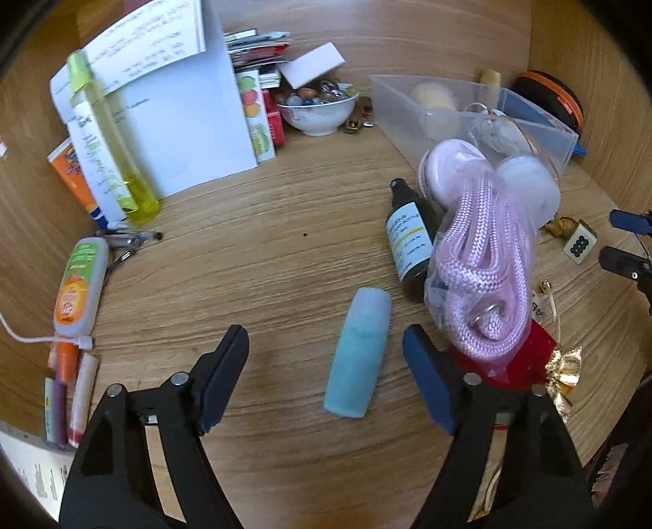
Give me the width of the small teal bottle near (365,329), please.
Probably around 0.9 inches.
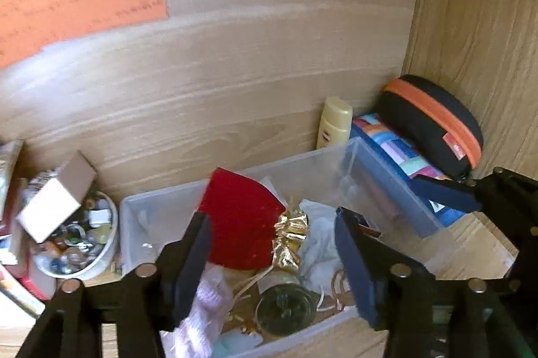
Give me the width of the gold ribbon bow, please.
Probably around 0.8 inches.
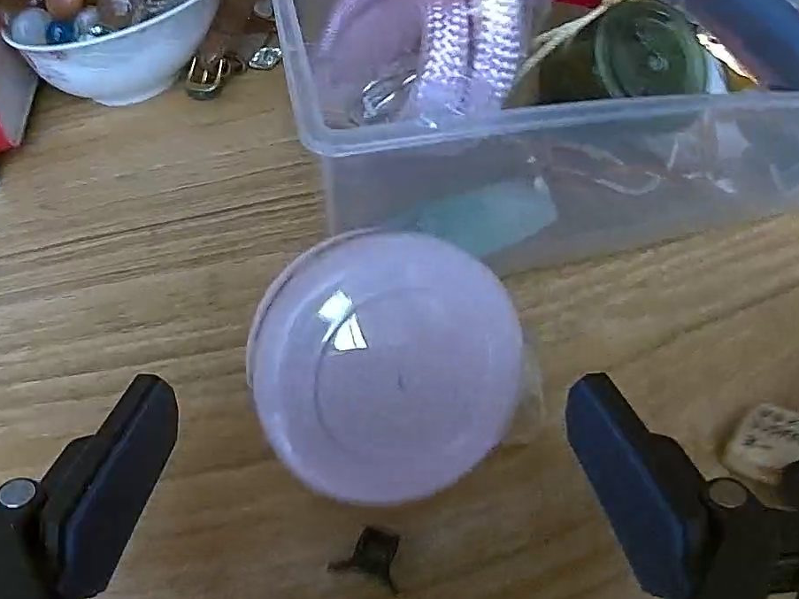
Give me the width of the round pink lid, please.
Probably around 2.2 inches.
